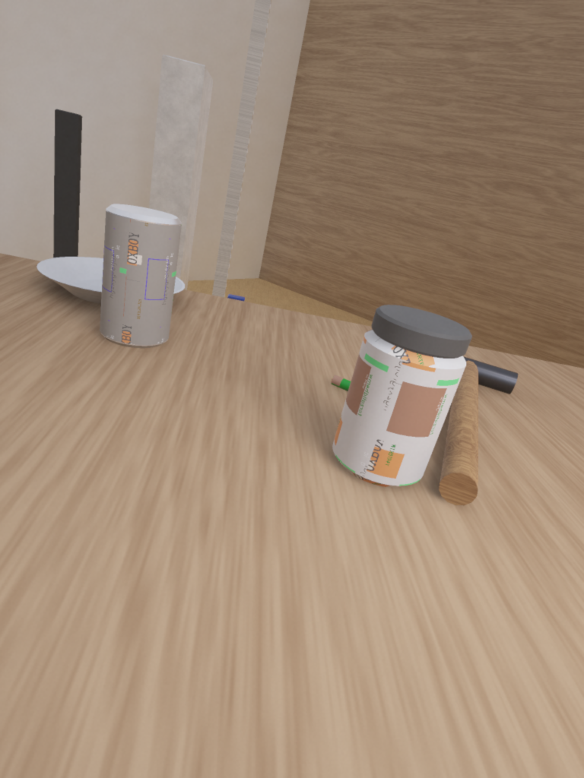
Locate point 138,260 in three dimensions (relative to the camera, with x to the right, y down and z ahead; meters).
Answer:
(-0.135, -0.113, 0.415)

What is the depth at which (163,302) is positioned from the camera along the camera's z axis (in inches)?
17.58

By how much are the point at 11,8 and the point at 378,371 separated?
9.121 feet

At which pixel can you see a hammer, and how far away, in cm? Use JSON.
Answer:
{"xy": [465, 430], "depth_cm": 37.9}

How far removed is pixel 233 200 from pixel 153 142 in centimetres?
159.4

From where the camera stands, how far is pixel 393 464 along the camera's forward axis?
31.1 cm

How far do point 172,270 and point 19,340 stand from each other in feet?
0.480

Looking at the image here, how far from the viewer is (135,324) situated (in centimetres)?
43.9

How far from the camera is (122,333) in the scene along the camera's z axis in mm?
442

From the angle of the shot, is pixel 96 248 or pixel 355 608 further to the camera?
pixel 96 248

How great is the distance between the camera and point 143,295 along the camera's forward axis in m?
0.430

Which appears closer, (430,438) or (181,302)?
(430,438)

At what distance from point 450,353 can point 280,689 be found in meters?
0.199

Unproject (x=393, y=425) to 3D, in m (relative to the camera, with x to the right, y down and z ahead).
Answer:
(0.065, 0.023, 0.301)

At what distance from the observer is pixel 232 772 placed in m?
0.154

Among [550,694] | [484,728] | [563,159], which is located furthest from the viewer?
[563,159]

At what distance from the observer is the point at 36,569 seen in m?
0.207

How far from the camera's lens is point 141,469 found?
0.286m
